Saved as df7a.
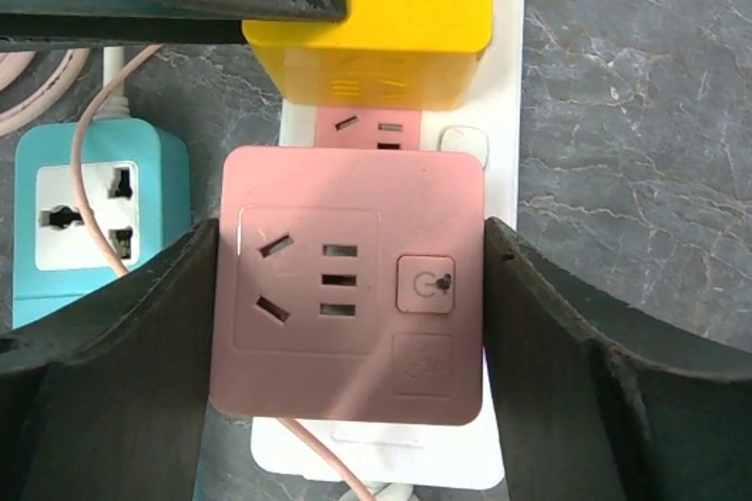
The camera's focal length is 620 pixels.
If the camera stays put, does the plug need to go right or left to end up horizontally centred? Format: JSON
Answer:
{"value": "right"}
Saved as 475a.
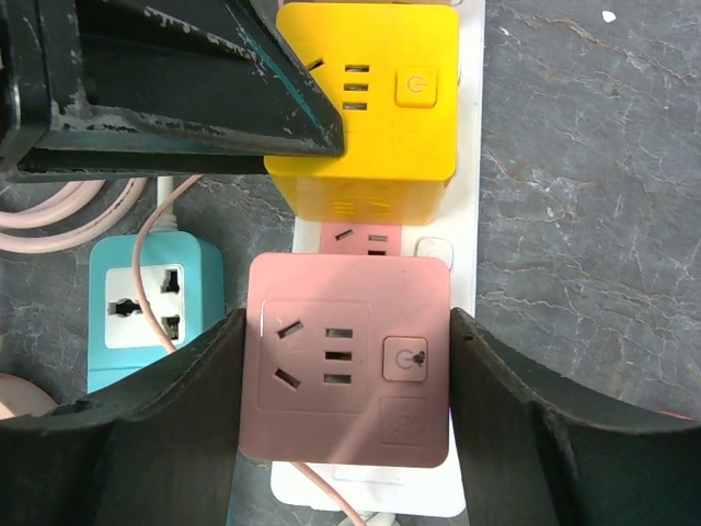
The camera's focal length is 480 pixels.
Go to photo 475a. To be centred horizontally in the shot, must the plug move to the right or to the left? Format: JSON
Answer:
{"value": "right"}
